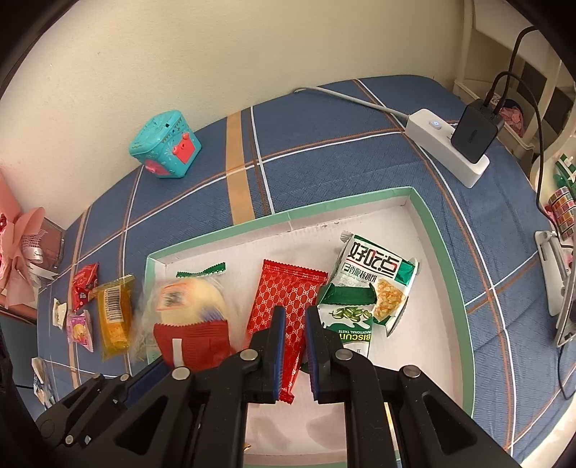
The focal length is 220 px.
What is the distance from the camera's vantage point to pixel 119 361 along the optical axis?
0.211 meters

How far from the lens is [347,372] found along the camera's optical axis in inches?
2.76

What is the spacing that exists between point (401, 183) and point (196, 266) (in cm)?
24.1

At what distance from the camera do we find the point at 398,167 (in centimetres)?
21.8

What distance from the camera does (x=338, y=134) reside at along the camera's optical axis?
0.817ft

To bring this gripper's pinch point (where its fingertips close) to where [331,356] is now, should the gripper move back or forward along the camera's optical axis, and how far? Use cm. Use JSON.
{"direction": "back", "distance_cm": 5.0}

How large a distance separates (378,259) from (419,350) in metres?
0.090

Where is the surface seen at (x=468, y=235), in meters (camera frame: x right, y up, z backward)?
(0.186, 0.019, -0.177)

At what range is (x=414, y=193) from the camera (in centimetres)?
17.6

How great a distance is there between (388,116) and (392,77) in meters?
0.158

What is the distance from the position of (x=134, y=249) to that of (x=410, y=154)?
38.8 cm

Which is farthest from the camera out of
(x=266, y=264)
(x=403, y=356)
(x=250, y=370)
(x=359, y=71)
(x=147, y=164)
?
(x=359, y=71)

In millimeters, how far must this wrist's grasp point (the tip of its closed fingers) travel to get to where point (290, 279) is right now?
64

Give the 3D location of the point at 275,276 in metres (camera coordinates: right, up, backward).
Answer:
(-0.015, -0.020, -0.196)

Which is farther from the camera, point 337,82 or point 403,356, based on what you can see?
point 337,82

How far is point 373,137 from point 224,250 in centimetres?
22.6

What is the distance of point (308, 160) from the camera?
0.792ft

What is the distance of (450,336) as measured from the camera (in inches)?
5.82

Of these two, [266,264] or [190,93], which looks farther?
[190,93]

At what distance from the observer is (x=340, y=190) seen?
22.0 centimetres

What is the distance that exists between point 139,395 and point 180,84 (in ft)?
1.292

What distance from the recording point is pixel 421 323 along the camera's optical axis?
0.162 metres

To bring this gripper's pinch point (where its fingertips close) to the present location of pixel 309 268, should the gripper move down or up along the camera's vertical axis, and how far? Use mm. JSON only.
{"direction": "up", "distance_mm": 23}

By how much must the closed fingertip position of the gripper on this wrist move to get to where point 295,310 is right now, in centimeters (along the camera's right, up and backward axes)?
(0.2, -1.1, -4.9)

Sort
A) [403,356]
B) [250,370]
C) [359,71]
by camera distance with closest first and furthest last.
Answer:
[250,370] → [403,356] → [359,71]

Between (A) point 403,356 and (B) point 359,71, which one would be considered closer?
(A) point 403,356

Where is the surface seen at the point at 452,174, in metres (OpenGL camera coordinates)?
(0.195, 0.096, -0.203)
